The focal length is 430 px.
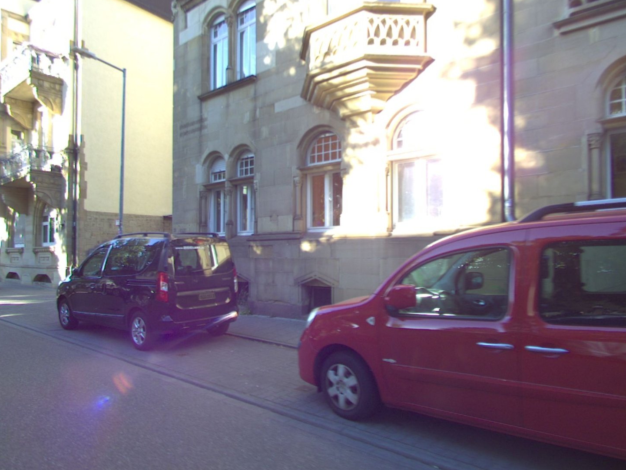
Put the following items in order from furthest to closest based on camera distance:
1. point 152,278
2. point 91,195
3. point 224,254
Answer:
point 91,195 → point 224,254 → point 152,278

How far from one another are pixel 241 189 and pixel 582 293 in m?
8.68

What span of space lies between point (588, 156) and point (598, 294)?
416cm

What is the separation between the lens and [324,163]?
32.3 ft

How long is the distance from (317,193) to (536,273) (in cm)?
677

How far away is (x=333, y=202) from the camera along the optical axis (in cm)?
910

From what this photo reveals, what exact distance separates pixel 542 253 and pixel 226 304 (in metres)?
4.81

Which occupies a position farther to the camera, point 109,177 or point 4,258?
point 4,258

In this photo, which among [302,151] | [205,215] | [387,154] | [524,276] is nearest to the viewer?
[524,276]

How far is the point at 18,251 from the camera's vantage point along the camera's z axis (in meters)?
18.7

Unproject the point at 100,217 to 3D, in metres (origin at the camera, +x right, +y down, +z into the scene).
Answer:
(-8.44, -0.67, 16.66)

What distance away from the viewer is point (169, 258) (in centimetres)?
641

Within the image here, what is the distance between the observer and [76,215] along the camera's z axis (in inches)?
632

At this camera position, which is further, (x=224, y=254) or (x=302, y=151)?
(x=302, y=151)

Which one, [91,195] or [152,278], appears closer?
[152,278]

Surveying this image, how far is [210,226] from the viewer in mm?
11121

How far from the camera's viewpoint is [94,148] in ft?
54.4

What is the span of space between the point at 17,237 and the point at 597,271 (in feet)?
76.4

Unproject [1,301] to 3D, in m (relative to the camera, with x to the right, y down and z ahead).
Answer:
(-10.17, 2.09, 13.44)

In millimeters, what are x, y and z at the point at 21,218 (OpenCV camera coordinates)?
(-13751, -763, 19553)

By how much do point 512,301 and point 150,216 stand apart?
1740 cm

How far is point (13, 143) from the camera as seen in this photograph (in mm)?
18325

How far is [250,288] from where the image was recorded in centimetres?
964
